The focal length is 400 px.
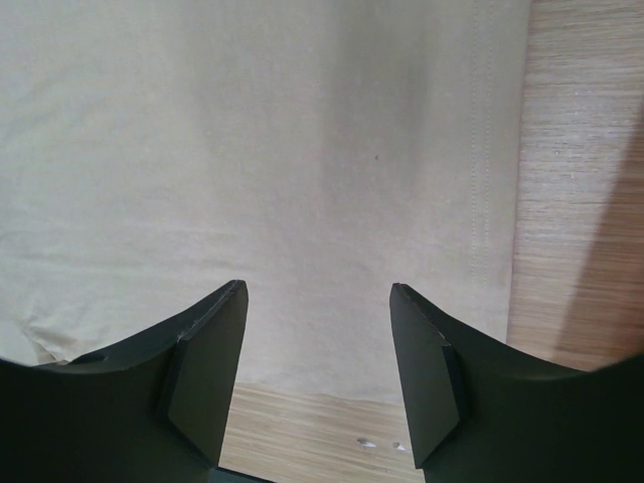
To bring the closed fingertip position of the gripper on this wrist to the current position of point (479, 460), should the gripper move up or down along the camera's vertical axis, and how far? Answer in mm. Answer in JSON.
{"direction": "down", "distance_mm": 21}

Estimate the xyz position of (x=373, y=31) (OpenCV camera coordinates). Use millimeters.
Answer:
(24, -99, 185)

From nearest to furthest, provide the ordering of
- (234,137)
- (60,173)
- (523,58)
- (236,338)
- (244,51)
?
(236,338), (523,58), (244,51), (234,137), (60,173)

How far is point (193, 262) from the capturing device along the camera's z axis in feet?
0.95

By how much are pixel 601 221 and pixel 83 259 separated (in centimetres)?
36.2

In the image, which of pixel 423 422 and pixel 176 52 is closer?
pixel 423 422

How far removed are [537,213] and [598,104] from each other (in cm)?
5.6

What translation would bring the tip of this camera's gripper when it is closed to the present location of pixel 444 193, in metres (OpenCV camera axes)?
(0.067, -0.043, 0.061)

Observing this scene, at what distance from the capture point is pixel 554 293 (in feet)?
0.72

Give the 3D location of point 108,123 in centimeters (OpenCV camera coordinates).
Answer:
(-13.9, -7.6, 25.2)

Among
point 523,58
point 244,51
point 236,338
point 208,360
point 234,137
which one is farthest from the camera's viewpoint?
point 234,137

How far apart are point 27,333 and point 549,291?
47.6 centimetres

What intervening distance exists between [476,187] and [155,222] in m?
0.21

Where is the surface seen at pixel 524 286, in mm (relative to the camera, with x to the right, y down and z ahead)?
(114, 26, 222)

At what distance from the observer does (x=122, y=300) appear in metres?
0.33

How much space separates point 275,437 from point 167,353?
0.33 meters

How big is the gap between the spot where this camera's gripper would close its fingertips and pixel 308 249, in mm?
104

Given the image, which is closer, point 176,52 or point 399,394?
point 176,52

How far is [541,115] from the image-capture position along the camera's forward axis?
181 mm

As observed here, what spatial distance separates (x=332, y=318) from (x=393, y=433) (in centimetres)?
11.7

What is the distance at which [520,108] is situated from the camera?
0.596 feet

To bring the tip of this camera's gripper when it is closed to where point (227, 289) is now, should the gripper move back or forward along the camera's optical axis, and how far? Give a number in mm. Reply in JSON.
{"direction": "back", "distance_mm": 19}

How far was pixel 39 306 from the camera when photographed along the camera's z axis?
374 mm

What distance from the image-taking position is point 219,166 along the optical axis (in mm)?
242

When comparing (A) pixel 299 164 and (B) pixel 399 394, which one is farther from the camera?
(B) pixel 399 394

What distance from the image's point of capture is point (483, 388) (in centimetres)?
6.4

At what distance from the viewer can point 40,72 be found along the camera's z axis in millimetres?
249
